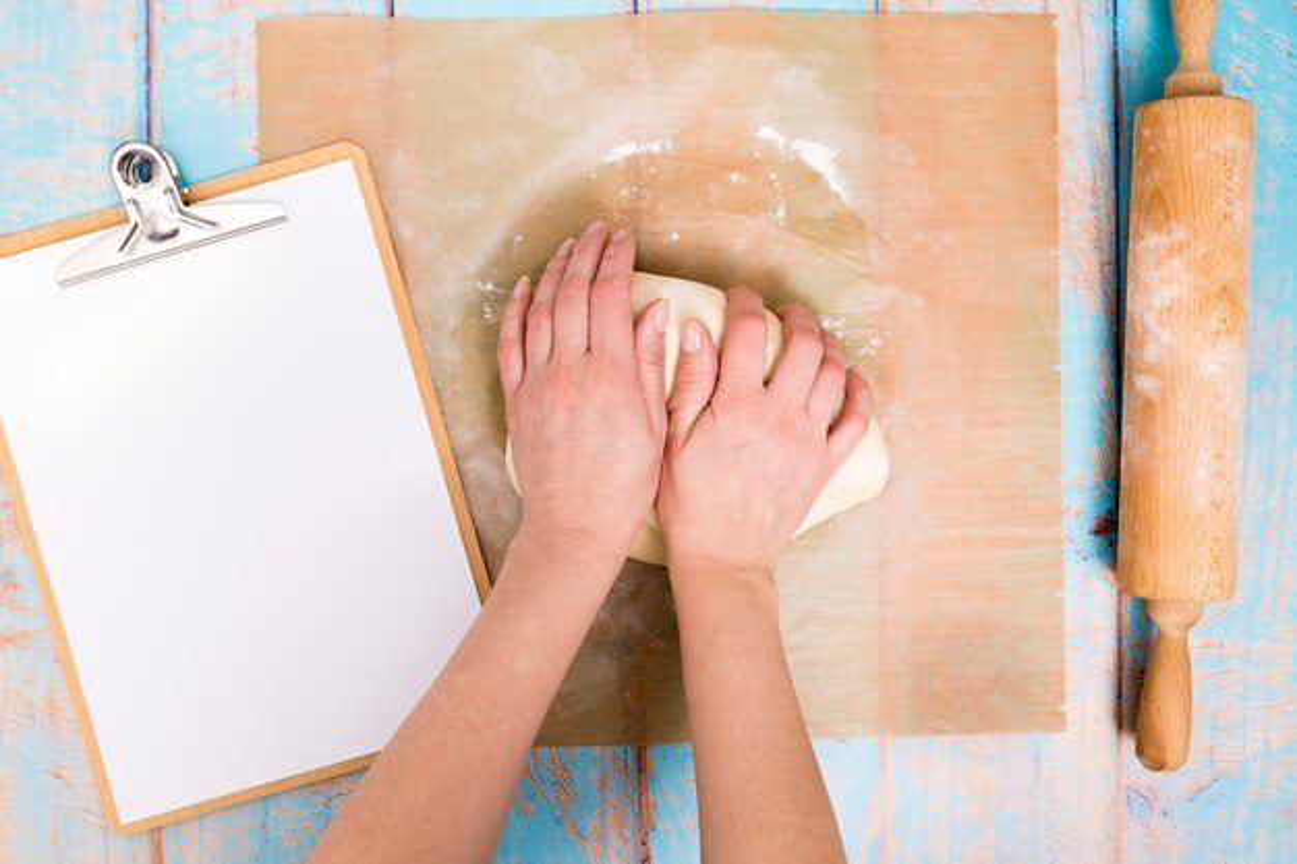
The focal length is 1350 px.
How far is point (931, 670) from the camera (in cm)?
74.1
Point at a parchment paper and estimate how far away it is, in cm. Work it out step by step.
Location: (782, 218)
Opposite edges: (284, 19), (1061, 610)
Size in the image = sqrt((1061 - 284)^2 + (610 - 19)^2) = 976 px
Actual size: about 53.2 cm
Depth = focal length * actual size / size in the image = 1350 * 53.2 / 976 = 73.6 cm
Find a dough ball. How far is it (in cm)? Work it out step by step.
Location: (713, 315)
Opposite edges: (630, 299), (850, 506)
Size in the image = sqrt((850 - 630)^2 + (506 - 299)^2) = 302 px
Actual size: about 16.1 cm
Depth = focal length * actual size / size in the image = 1350 * 16.1 / 302 = 72.0 cm
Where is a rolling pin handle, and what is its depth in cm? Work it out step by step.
Location: (1167, 688)
Opposite edges: (1159, 769), (1175, 601)
Size in the image = sqrt((1175 - 1159)^2 + (769 - 601)^2) = 169 px
Actual size: about 8.9 cm
Depth = focal length * actual size / size in the image = 1350 * 8.9 / 169 = 71.1 cm
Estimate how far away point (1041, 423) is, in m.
0.740
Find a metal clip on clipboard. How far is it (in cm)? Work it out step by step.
Location: (158, 218)
Opposite edges: (54, 272), (282, 208)
Size in the image = sqrt((282 - 54)^2 + (272 - 208)^2) = 237 px
Actual size: about 12.6 cm
Depth = focal length * actual size / size in the image = 1350 * 12.6 / 237 = 71.8 cm
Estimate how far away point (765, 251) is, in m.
0.737
